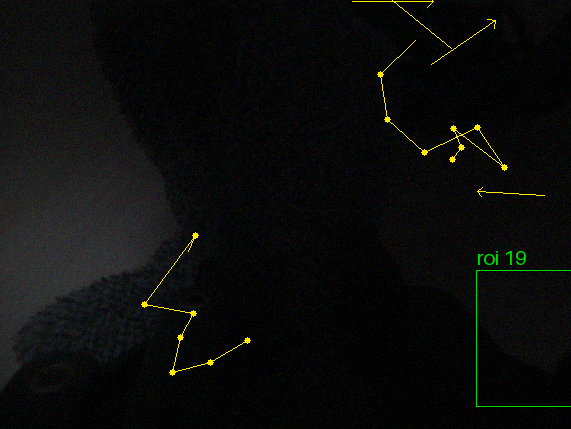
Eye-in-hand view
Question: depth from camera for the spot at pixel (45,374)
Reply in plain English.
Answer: 54 mm from the camera.

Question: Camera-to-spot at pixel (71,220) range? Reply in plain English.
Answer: I'd estimate 177 mm.

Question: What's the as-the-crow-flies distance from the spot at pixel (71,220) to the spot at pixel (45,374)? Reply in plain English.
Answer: About 141 mm.

